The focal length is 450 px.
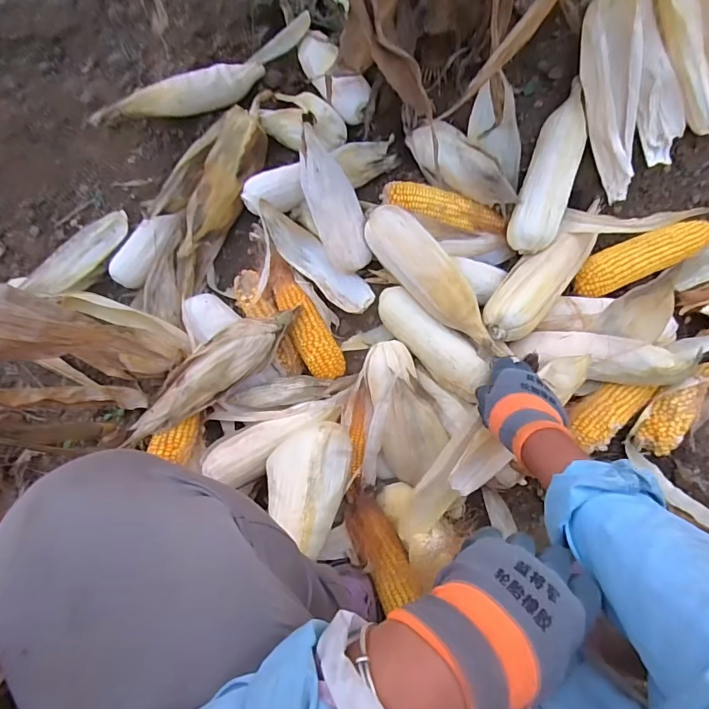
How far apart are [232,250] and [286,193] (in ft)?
0.439

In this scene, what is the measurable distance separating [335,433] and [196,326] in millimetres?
271

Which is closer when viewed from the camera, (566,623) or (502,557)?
(566,623)

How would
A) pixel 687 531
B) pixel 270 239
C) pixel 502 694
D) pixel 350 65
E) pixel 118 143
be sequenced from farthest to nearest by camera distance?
1. pixel 118 143
2. pixel 270 239
3. pixel 350 65
4. pixel 687 531
5. pixel 502 694

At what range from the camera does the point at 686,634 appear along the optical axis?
0.816 feet

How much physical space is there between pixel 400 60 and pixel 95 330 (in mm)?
387

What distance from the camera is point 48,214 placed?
2.446ft

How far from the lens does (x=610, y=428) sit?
55.5 cm

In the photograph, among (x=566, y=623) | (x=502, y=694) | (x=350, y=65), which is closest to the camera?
(x=502, y=694)

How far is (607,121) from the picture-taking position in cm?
54.5

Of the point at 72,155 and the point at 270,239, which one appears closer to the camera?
the point at 270,239

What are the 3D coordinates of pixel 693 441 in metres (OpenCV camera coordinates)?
(0.432, 0.111, 0.569)

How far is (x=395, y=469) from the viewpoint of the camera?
605 millimetres

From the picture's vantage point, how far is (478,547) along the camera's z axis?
0.306m

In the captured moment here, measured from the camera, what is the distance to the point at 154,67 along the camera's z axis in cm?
70.4

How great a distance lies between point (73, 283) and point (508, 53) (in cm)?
65.9

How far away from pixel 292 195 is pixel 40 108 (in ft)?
1.541

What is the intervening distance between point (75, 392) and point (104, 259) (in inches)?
9.21

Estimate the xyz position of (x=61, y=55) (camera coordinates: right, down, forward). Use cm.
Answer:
(-48.0, -48.8, 73.0)

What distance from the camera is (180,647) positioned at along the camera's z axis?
0.268 meters

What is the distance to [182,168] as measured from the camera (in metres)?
0.630

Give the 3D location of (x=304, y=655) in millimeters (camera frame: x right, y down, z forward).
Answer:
(-28, 169, 251)
